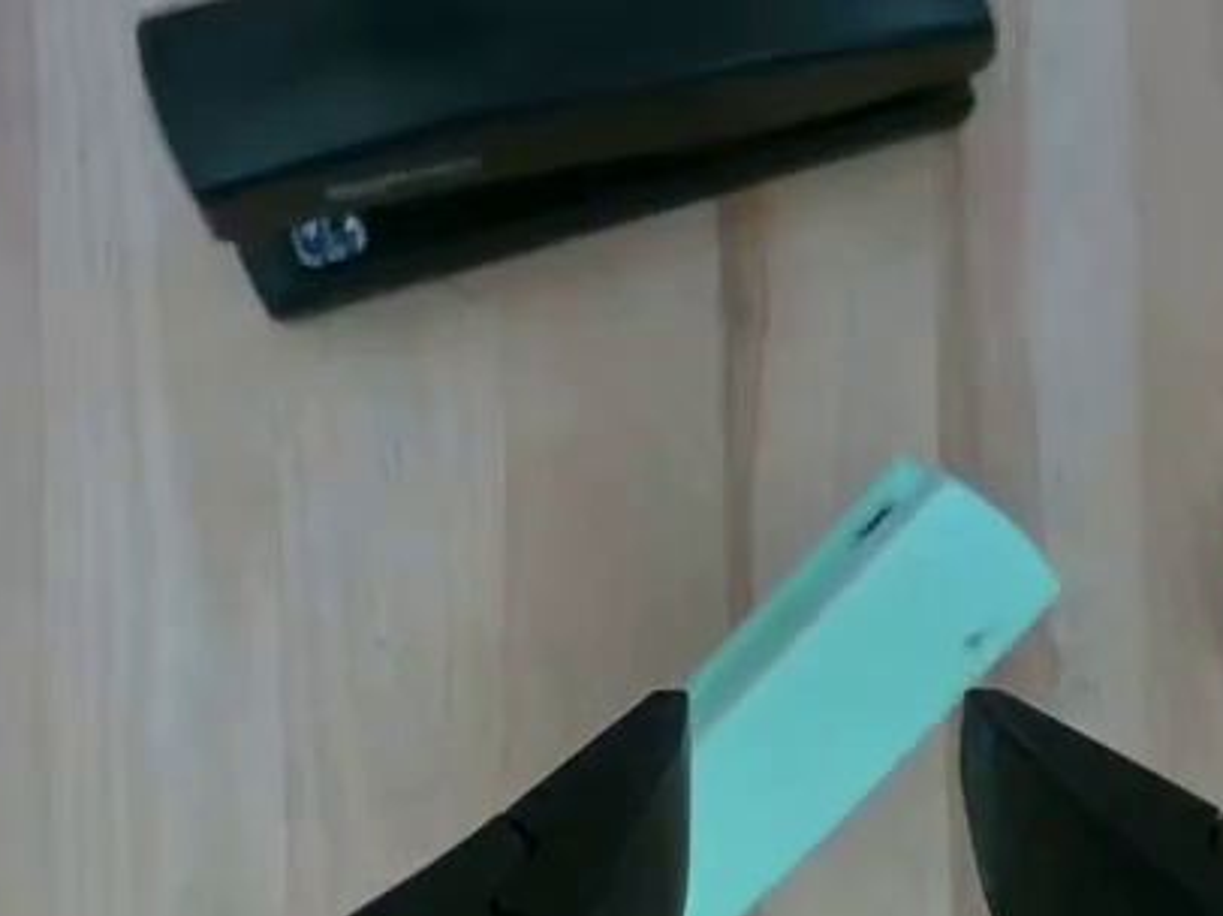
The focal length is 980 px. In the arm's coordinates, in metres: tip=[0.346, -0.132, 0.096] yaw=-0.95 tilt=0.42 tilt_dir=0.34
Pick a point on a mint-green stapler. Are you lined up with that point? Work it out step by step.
Mint-green stapler: at (860, 679)
Where the gripper would land: (754, 684)
Offset right in the image ~ 0.018 m
Offset up in the image ~ 0.001 m
Image right, in the arm's axes = (cos(yaw), sin(yaw)) = (cos(-0.95), sin(-0.95)) = (0.582, -0.813)
Image up, in the arm's axes = (-sin(yaw), cos(yaw)) = (0.813, 0.582)
Move = offset right * image right + offset up * image up = 0.018 * (0.582, -0.813) + 0.001 * (0.813, 0.582) = (0.011, -0.014) m
New position = tip + move = (0.346, -0.132) + (0.011, -0.014) = (0.357, -0.146) m
Length of the move = sqrt(0.011**2 + (-0.014)**2) = 0.018 m
Lined up (within 0.02 m)? 0.018 < 0.02, so yes
